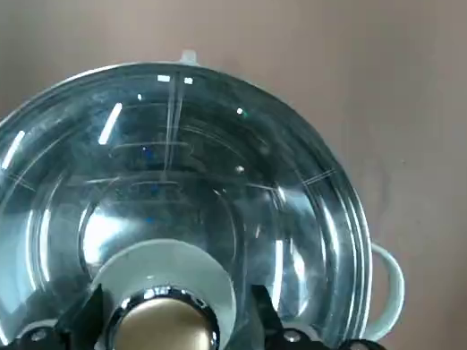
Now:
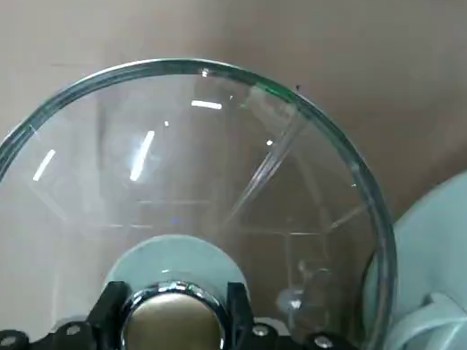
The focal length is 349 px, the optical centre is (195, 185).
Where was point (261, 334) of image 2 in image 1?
on the gripper
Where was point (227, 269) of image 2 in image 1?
moved
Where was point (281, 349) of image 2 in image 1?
on the gripper
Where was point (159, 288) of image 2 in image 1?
moved
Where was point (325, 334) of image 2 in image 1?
on the gripper
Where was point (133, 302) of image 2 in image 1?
moved
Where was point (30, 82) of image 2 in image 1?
out of view
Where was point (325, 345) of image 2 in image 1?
on the gripper
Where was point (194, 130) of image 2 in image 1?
out of view
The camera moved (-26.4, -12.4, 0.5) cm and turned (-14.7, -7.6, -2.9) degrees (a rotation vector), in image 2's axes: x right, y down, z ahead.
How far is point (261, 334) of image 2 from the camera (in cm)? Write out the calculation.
In image 1: it moves with the camera, so can't triangulate
Depth ≈ 10.3 cm
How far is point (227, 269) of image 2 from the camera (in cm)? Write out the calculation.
In image 1: it moved, so can't triangulate
Depth ≈ 14.4 cm
